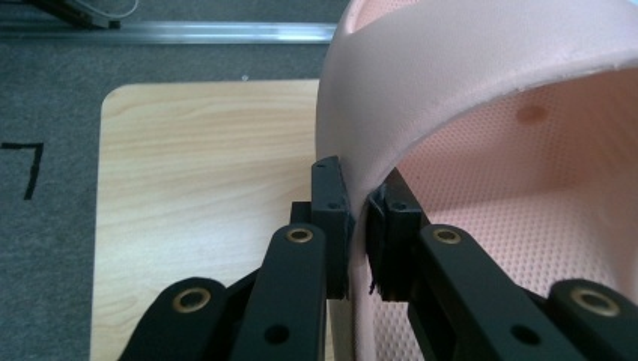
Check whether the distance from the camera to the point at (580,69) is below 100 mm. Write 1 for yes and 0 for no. 1
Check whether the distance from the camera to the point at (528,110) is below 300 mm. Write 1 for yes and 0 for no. 1
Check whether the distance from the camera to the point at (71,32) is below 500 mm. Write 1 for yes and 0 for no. 0
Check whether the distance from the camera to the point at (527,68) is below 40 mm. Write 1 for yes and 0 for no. 0
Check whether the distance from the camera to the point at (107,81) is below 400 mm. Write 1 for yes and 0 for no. 0
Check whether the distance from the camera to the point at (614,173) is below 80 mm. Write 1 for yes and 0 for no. 0
